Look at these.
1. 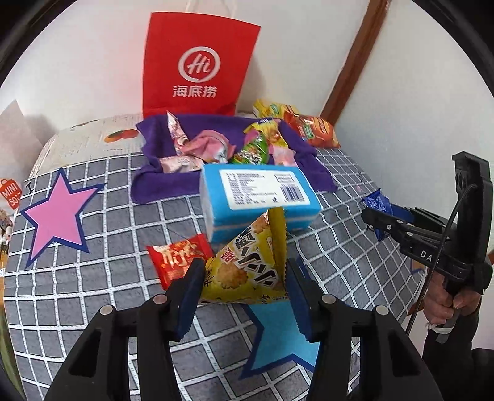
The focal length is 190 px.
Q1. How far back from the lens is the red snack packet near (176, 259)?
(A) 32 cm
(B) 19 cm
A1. B

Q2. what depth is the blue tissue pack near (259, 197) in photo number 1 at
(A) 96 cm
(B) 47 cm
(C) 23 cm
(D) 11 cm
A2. C

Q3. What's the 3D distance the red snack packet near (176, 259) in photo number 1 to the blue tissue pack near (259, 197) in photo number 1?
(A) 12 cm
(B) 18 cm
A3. A

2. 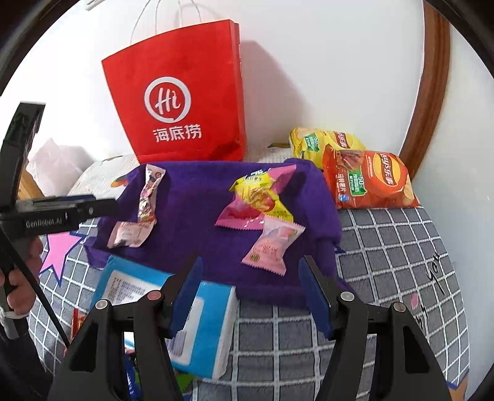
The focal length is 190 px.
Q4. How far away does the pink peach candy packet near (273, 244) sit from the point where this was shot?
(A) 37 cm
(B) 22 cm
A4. B

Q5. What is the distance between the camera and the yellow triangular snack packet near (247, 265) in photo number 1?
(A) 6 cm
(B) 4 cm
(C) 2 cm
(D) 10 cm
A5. D

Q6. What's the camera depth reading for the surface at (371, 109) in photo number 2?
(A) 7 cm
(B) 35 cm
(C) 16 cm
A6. B

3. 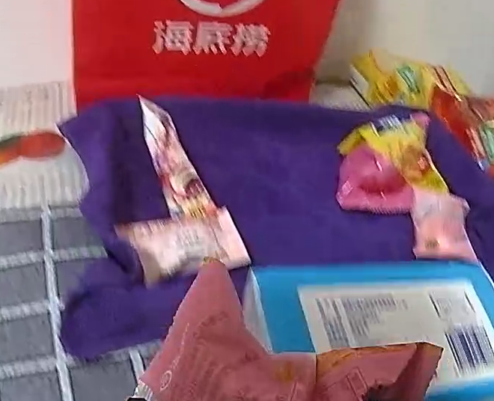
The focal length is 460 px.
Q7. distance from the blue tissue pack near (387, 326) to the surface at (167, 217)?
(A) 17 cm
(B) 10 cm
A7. A

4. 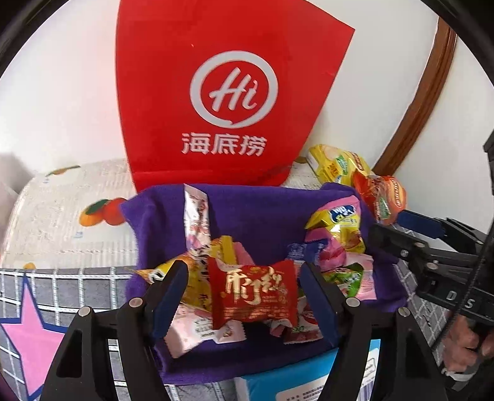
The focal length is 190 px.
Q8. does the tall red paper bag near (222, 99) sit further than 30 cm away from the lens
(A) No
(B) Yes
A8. A

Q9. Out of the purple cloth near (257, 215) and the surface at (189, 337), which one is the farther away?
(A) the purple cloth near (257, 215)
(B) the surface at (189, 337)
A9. A

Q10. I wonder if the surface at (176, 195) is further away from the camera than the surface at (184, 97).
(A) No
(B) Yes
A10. B

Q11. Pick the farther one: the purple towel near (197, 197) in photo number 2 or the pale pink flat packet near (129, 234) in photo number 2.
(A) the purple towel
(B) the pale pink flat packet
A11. A

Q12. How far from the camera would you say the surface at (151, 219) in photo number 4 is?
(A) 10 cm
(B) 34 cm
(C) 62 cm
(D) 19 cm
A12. D

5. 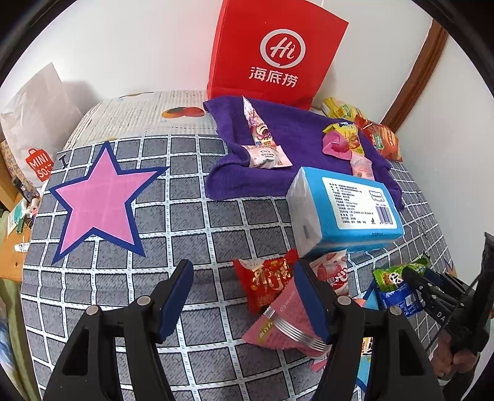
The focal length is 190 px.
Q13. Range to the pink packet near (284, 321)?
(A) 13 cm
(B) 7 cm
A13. A

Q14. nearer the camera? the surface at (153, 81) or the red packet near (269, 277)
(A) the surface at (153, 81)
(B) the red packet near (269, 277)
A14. B

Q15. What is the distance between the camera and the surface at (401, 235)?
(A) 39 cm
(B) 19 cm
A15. B

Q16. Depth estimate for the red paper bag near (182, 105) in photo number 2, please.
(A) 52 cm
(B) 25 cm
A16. B

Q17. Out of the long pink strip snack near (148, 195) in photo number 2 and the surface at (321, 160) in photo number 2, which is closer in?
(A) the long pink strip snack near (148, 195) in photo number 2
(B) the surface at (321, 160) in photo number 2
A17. A

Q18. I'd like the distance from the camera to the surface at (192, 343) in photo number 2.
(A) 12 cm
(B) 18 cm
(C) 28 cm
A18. A

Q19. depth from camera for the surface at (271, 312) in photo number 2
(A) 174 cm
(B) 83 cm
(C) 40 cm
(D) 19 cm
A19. D

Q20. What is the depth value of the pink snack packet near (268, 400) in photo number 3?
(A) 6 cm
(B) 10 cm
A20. B

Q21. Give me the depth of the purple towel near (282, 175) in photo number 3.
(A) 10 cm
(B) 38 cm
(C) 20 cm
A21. B

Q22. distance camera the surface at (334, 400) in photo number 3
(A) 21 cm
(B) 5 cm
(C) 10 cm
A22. C

